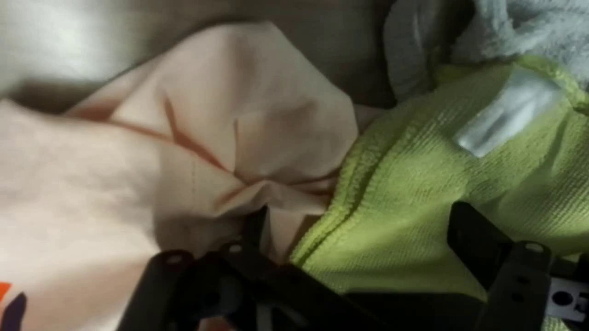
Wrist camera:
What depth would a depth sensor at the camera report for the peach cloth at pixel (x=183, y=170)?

11.4 cm.

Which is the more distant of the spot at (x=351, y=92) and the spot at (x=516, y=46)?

The spot at (x=351, y=92).

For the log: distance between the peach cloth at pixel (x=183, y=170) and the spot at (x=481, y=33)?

10.8 cm.

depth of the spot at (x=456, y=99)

12.7 cm.

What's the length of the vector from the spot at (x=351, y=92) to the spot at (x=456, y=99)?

4.1 cm.

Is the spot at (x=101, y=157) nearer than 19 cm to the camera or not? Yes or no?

Yes.

